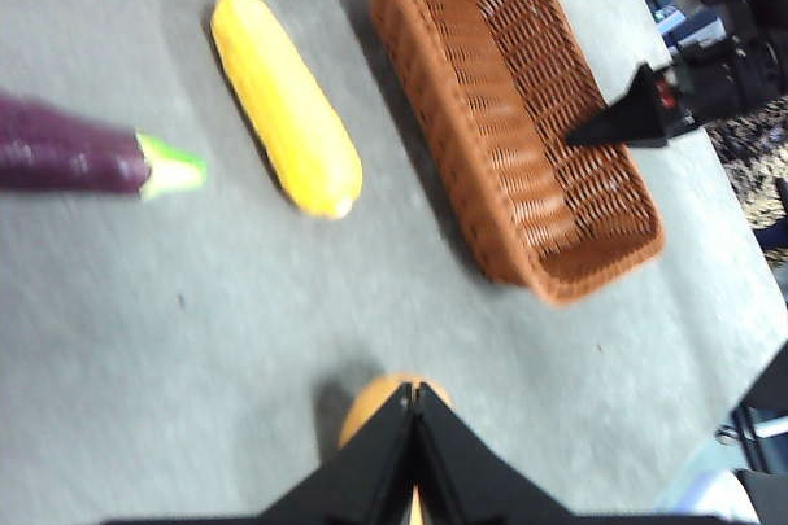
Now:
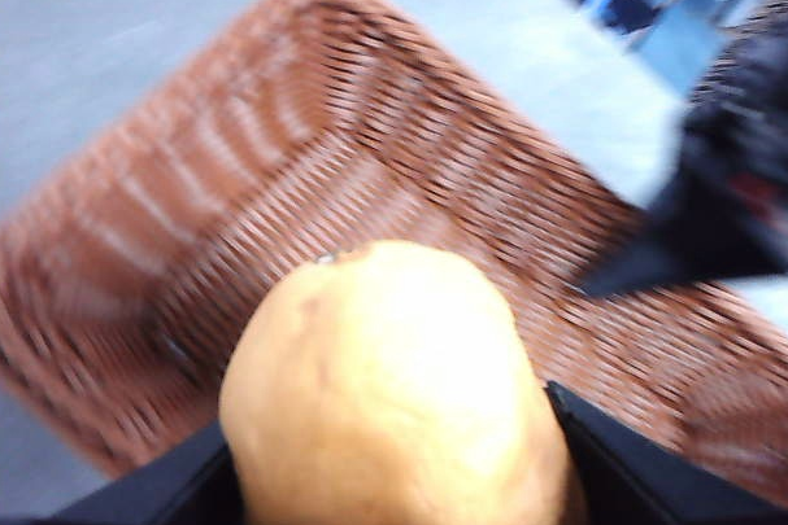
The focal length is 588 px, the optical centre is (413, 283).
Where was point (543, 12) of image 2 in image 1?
[641, 18]
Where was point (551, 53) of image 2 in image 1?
[642, 54]
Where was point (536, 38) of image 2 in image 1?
[634, 36]
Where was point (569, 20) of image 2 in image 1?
[656, 34]
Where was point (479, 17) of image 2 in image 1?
out of view
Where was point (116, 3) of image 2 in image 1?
out of view
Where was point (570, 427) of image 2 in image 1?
moved
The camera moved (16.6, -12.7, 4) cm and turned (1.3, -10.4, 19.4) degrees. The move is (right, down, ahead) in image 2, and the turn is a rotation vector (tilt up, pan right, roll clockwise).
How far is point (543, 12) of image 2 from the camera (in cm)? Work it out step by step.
In image 1: (641, 18)
Lens distortion: small
Without the rotation = (641, 18) rotated by (-1.3, 10.4, -19.4) degrees = (658, -69)
Disparity in x = 658 − 543 = 115 px
Pixels from centre = 658 − 413 = 245 px
Depth = (focal length × move right − pixels from centre × move ahead) / disparity = (588 × 16.6 − 245 × 4) / 115 = (9760.8 − 980) / 115 = 8780.8 / 115 = 76.4 cm
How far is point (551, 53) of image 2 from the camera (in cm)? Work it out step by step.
In image 1: (642, 54)
Lens distortion: small
Without the rotation = (642, 54) rotated by (-1.3, 10.4, -19.4) degrees = (673, -34)
Disparity in x = 673 − 551 = 122 px
Pixels from centre = 673 − 413 = 260 px
Depth = (focal length × move right − pixels from centre × move ahead) / disparity = (588 × 16.6 − 260 × 4) / 122 = (9760.8 − 1040) / 122 = 8720.8 / 122 = 71.5 cm
